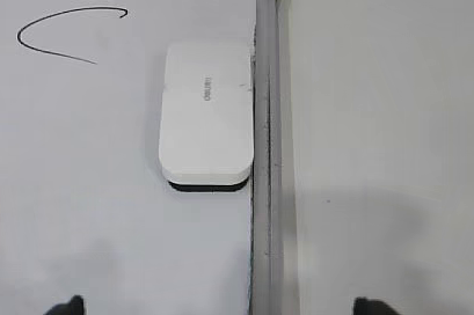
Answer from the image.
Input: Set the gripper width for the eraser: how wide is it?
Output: 65 mm
